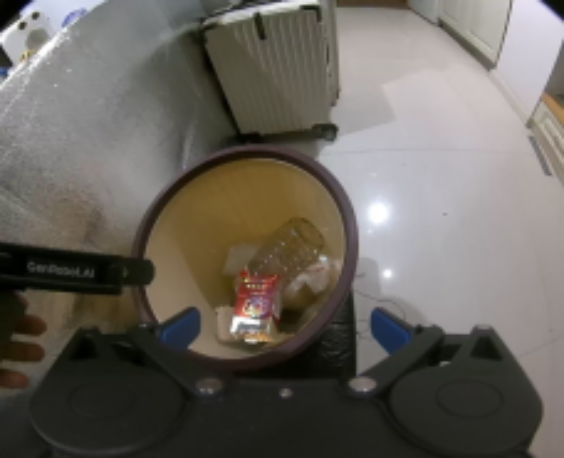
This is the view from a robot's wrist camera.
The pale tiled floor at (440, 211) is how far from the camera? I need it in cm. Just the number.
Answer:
75.0
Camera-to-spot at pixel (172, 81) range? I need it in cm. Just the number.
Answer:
43.8
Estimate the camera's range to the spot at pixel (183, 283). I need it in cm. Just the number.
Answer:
33.7
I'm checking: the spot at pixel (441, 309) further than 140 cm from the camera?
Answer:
no
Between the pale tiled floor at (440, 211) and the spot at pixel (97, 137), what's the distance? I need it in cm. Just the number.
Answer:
89.6
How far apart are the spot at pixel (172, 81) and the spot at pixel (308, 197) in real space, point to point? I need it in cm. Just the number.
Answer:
41.5
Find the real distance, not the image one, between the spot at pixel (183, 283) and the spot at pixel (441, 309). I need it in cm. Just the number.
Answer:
66.6
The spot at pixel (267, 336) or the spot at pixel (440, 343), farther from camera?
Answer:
spot at pixel (267, 336)
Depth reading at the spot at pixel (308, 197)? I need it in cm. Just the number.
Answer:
30.9
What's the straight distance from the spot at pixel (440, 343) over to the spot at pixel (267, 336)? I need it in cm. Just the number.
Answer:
24.9
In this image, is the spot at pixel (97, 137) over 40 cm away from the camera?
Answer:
no
